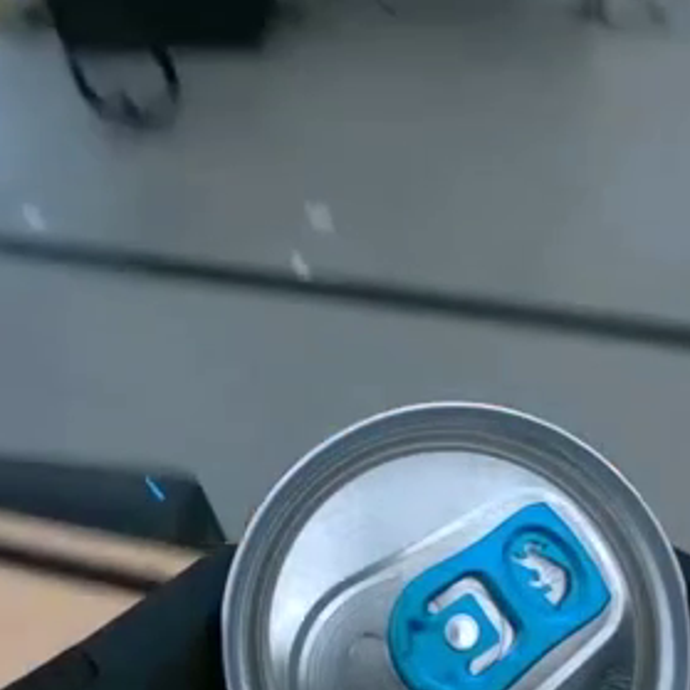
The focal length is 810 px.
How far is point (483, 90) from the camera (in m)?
2.275
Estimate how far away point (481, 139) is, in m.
2.138
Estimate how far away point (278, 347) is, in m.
1.729
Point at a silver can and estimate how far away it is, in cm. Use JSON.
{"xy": [458, 621], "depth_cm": 8.9}
